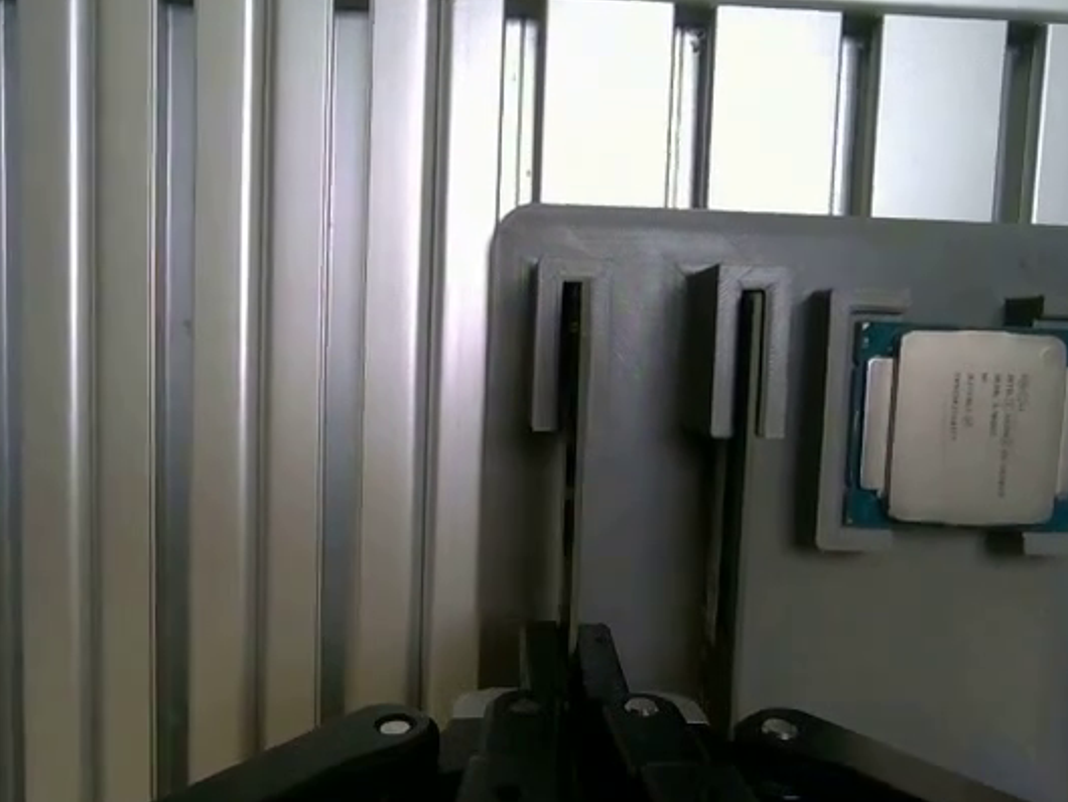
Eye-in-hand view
Planning a pinch grasp on the square silver processor chip @ column 978, row 391: how wide is it (inches)? Reply in plain English.

It measures about 1.5 inches.

